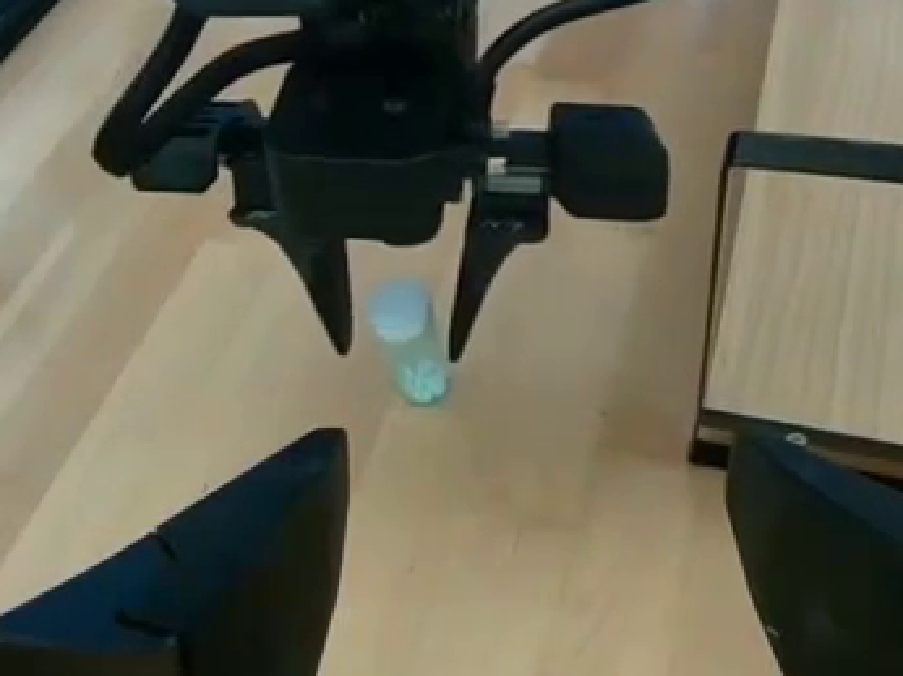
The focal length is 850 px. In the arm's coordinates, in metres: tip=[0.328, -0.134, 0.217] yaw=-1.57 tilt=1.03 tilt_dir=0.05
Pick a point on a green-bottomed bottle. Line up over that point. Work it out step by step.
Green-bottomed bottle: at (411, 348)
Spot straight below the gripper: below the picture
Error right in the picture ≈ -0.044 m
Error up in the picture ≈ 0.157 m
Picture right, in the arm's axes = (cos(yaw), sin(yaw)) = (cos(-1.57), sin(-1.57)) = (0.001, -1.000)
Picture up, in the arm's axes = (-sin(yaw), cos(yaw)) = (1.000, 0.001)
Move = error right · picture right + error up · picture up = -0.044 · (0.001, -1.000) + 0.157 · (1.000, 0.001) = (0.157, 0.044) m
New position = tip + move = (0.328, -0.134) + (0.157, 0.044) = (0.485, -0.090) m
Distance to move = √(0.157² + 0.044²) = 0.163 m
Lined up already (within 0.02 m)? 0.163 ≥ 0.02, so no
